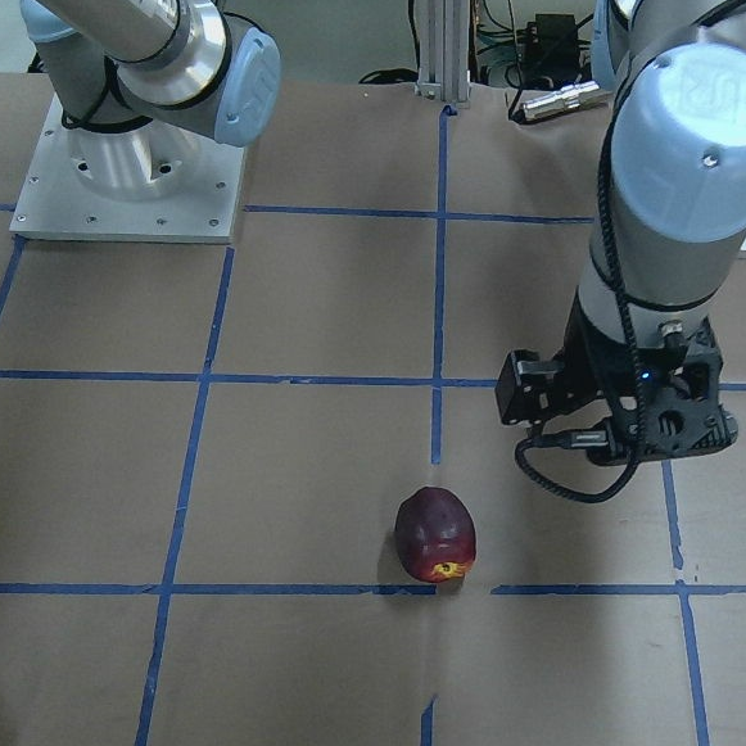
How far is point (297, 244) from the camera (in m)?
1.052
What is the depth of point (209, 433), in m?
0.928
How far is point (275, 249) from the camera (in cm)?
105.1
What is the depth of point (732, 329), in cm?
103.0
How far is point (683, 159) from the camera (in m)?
0.377
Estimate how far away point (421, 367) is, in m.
0.980
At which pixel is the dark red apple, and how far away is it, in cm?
(434, 529), 80.5 cm
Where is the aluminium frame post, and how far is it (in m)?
(442, 13), 1.090 m
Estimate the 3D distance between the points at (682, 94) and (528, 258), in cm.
68.6
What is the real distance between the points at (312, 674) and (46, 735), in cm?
22.8
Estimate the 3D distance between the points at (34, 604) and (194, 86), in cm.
51.0
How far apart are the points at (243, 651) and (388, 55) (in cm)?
187.2
